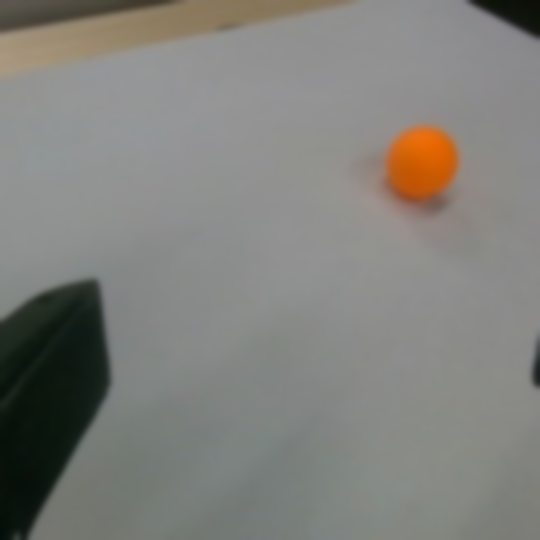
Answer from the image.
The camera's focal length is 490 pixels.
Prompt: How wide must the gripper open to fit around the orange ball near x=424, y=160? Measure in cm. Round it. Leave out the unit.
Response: 4

